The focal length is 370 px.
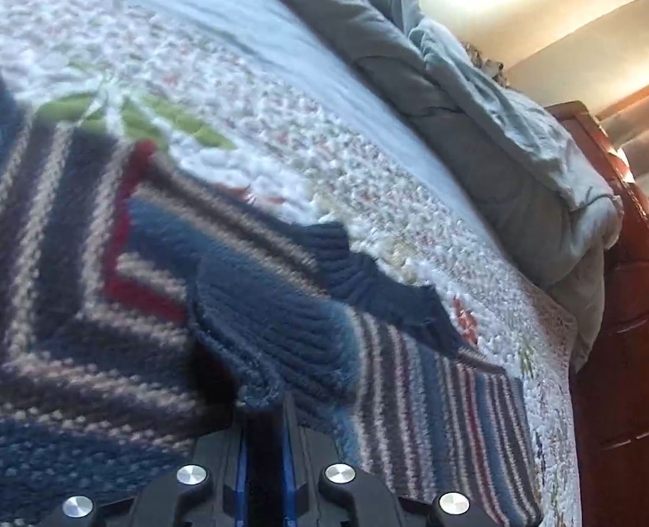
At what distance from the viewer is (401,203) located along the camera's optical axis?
0.415 metres

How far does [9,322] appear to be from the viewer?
0.079 m

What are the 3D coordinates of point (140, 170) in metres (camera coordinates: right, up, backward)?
(-0.083, 0.045, -0.152)

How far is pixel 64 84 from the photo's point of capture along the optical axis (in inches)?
6.14

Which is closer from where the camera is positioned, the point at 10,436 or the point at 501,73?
the point at 10,436

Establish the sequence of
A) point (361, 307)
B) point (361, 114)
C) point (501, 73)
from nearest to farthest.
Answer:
1. point (361, 307)
2. point (361, 114)
3. point (501, 73)

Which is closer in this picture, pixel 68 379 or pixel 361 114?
pixel 68 379

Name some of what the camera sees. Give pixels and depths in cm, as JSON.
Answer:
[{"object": "quilted bed", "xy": [203, 49], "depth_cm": 29.9}]

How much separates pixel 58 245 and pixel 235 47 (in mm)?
340

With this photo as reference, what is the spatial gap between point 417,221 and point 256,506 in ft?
1.200

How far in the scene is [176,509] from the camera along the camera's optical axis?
57mm

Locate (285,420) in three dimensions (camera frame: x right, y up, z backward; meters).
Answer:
(-0.010, -0.044, -0.096)

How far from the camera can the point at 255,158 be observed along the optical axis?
25.5cm

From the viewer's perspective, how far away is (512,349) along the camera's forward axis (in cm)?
49.0

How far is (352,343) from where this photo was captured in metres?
0.191

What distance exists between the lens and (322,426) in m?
0.150

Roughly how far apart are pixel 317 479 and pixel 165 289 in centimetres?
9.2

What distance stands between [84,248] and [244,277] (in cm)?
7.4
